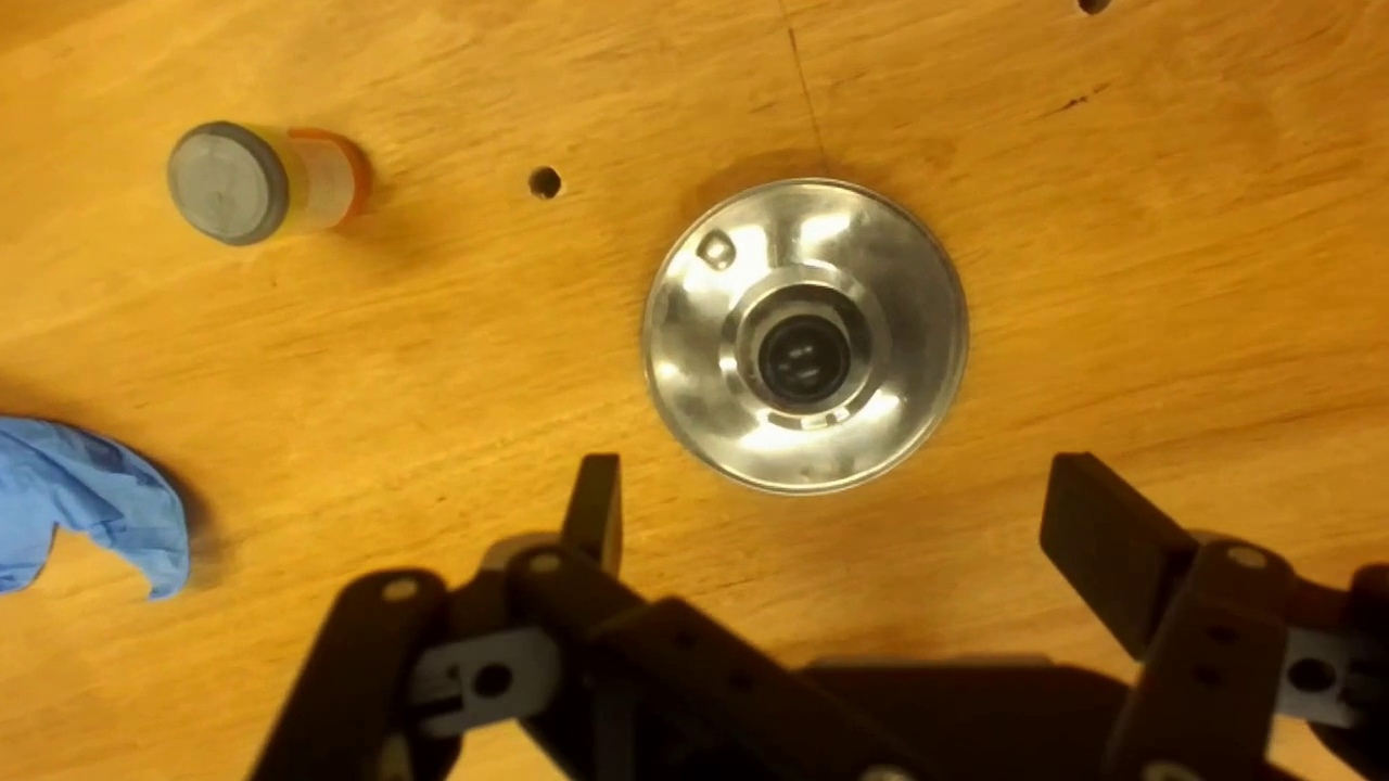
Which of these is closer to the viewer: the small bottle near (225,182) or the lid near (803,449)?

small bottle

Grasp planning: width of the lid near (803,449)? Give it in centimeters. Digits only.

9.5

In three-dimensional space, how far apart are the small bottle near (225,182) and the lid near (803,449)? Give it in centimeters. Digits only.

16.6

